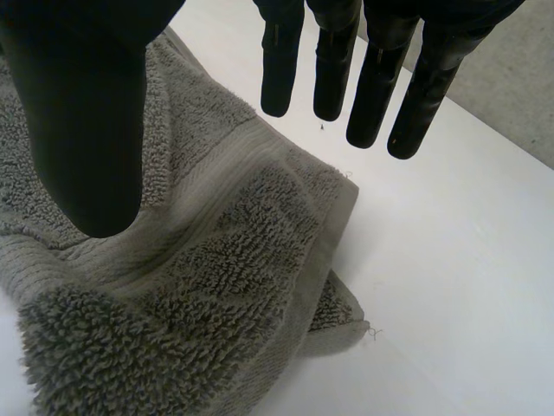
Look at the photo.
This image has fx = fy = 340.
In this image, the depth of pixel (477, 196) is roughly 35 centimetres.
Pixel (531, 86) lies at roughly 53 centimetres from the camera.
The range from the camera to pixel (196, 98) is 25 centimetres.
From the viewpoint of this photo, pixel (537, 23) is 50 centimetres away.
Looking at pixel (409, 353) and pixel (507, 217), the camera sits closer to pixel (409, 353).
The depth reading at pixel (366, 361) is 17 centimetres.
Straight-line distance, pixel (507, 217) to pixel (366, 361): 27 centimetres.
